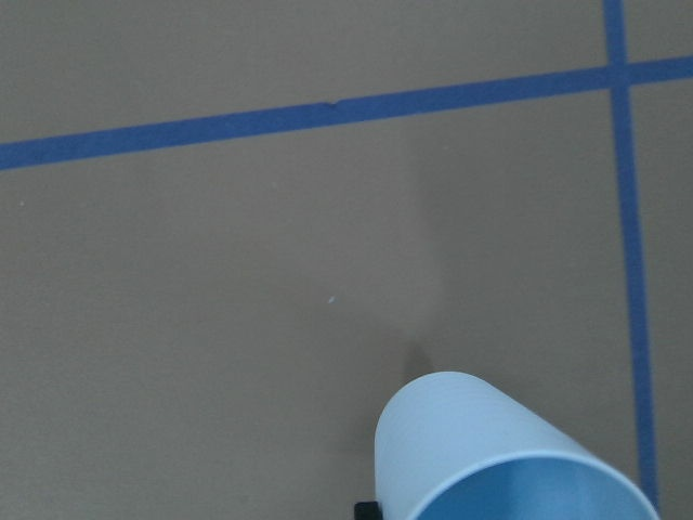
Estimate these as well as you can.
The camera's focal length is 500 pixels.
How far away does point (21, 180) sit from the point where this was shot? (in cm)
It's roughly 20 cm from the lens.
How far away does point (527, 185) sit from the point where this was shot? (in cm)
It's roughly 23 cm from the lens.
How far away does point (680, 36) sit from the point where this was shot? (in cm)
It's roughly 24 cm from the lens.
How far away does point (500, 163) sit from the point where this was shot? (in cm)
It's roughly 23 cm from the lens.
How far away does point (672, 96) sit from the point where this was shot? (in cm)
It's roughly 24 cm from the lens.
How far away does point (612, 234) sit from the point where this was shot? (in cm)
It's roughly 24 cm from the lens.
